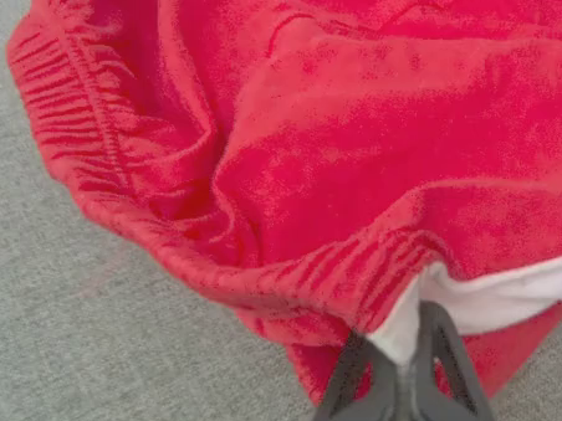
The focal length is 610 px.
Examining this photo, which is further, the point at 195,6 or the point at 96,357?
the point at 195,6

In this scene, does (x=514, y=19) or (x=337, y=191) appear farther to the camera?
(x=514, y=19)

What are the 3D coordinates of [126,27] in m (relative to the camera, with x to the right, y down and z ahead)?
(-0.046, -0.056, 0.211)

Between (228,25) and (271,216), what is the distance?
0.270ft

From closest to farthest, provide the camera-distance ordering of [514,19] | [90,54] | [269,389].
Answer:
[269,389]
[90,54]
[514,19]

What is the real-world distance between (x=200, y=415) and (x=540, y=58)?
0.482 feet

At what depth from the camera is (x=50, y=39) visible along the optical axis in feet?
0.65

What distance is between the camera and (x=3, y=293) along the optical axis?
183mm

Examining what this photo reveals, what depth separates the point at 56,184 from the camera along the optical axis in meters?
0.21

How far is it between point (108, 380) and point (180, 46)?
0.10m

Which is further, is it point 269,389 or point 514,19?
point 514,19

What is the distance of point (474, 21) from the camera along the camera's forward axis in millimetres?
228

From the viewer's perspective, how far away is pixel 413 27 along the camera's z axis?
0.23 meters

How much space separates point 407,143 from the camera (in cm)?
17.2

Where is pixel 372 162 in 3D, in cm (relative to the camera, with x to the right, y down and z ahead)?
(2.5, -1.3, 16.7)

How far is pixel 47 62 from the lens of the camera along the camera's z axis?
0.20 m

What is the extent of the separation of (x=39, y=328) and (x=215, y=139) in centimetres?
6.8

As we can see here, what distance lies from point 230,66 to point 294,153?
5.5 centimetres

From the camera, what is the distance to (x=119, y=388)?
0.16m

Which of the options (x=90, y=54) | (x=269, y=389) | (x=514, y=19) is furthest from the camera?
(x=514, y=19)

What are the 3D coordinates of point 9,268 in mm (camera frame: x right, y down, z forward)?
(-74, 17, 189)

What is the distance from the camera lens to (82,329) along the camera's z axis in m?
0.17
